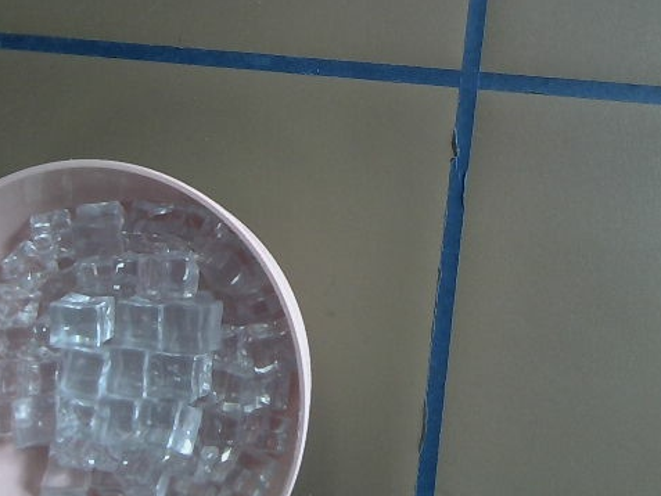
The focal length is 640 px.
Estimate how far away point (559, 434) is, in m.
0.35
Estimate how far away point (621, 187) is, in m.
0.35
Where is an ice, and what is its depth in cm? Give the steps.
Pixel: (81, 319)
Endpoints: (50, 320), (112, 320)
Apparent size = 112 - 50 = 62 px
Actual size ~ 3.1 cm
Distance = focal length * actual size / apparent size = 640 * 3.1 / 62 = 32.0 cm
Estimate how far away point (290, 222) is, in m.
0.37
